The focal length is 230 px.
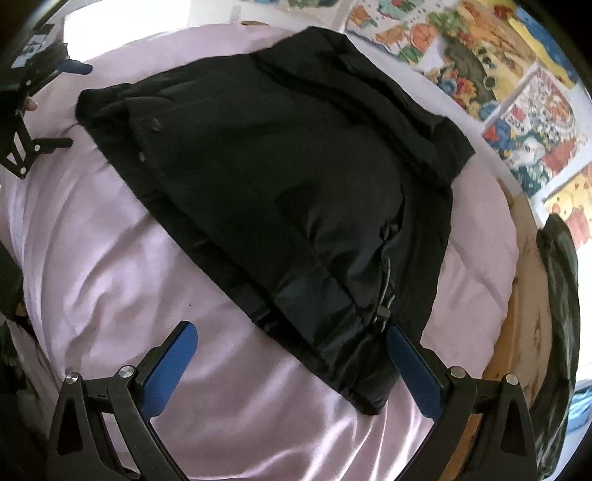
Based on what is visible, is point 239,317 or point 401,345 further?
point 239,317

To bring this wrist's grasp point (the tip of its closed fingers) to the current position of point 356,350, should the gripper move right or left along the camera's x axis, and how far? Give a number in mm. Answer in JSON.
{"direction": "right", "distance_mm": 39}

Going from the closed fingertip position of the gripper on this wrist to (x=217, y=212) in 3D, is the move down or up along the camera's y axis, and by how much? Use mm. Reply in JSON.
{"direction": "up", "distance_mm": 61}

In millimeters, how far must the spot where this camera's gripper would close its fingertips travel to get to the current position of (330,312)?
21

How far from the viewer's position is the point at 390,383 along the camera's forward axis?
12.0 centimetres

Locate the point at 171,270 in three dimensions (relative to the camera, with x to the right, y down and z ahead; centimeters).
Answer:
(-8.5, 1.1, 14.2)

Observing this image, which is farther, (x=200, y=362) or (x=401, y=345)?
(x=200, y=362)

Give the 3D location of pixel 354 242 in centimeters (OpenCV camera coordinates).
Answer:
(4.0, -0.9, 14.3)

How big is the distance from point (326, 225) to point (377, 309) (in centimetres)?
6.8

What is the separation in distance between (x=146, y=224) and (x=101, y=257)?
45 millimetres

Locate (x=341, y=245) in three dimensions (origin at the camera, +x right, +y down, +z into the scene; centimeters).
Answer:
(3.0, -0.6, 13.8)

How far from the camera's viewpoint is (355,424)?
4.64 inches

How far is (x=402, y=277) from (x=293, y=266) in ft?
0.372

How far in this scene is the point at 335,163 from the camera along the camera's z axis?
0.161 m

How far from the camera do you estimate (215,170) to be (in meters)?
0.127

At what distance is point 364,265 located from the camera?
0.481 ft

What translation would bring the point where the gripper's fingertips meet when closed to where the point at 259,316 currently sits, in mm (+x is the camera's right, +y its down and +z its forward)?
(-21, 0, 0)

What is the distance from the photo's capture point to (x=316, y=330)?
0.121 m

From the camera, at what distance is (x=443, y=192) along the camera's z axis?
309 mm

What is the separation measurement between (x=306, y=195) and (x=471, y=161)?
1.650ft

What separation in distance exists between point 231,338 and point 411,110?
474 millimetres

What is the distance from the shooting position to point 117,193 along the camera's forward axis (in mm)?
139

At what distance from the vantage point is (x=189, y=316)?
0.133m

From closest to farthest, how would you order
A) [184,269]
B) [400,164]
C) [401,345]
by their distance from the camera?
1. [401,345]
2. [184,269]
3. [400,164]

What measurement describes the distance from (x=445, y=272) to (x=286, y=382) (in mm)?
238

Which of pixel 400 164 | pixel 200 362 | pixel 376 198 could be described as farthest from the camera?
pixel 400 164

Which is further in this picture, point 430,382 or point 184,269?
point 184,269
